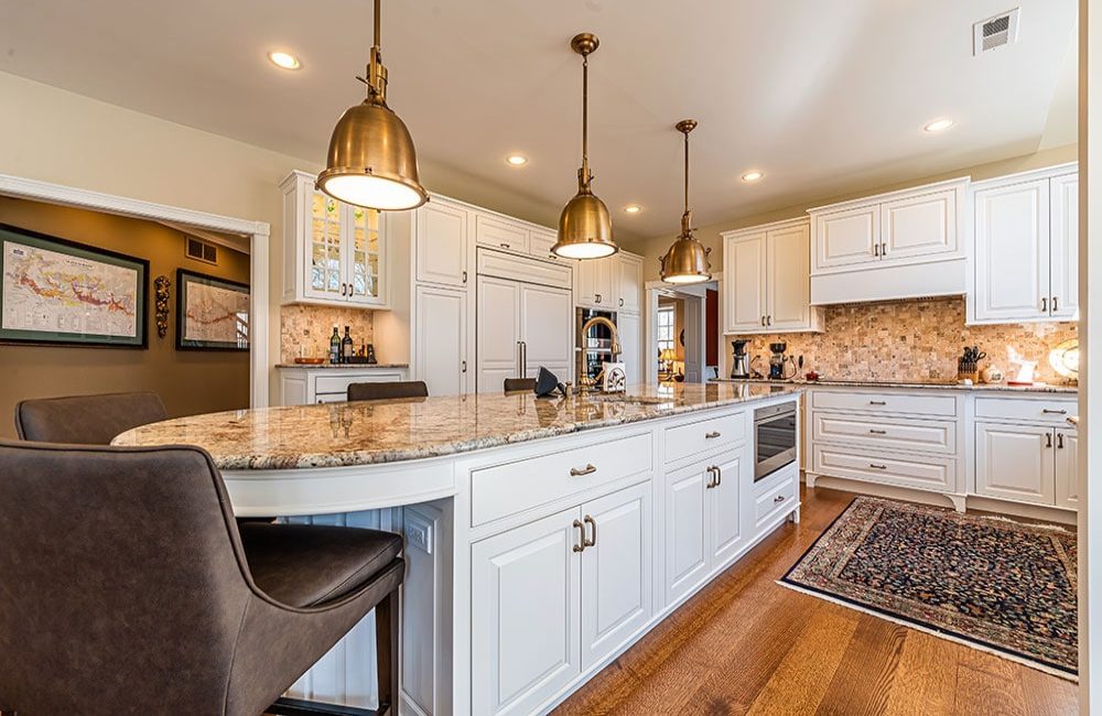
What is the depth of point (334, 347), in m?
3.771
